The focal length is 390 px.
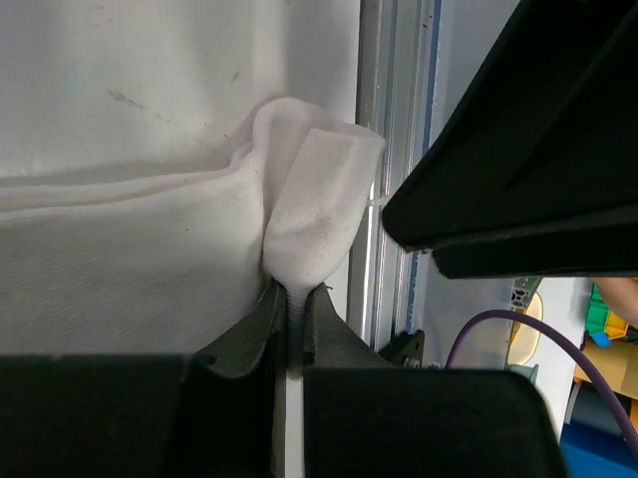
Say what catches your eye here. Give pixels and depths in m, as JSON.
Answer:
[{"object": "white sock", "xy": [321, 204], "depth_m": 0.134}]

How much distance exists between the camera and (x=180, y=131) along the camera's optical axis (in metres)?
0.12

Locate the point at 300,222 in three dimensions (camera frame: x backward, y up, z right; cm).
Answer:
(-13.5, 0.7, -0.6)

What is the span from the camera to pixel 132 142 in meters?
0.11

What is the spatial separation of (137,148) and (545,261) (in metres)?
0.13

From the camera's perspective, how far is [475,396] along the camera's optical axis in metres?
0.03

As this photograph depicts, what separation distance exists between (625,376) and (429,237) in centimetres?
232.7

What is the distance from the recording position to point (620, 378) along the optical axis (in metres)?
1.83

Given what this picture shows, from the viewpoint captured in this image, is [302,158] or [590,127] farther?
[302,158]

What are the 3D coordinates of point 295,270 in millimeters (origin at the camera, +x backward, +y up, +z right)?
(-134, -10, -8)

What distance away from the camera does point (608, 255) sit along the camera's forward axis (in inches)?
4.64

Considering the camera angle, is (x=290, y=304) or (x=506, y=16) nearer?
(x=290, y=304)

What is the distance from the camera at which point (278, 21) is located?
0.14m

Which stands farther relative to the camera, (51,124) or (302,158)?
(302,158)

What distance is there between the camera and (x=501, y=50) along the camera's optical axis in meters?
0.10

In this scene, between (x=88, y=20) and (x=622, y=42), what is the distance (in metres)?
0.12

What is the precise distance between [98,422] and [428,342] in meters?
0.34

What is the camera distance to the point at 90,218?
0.10 metres
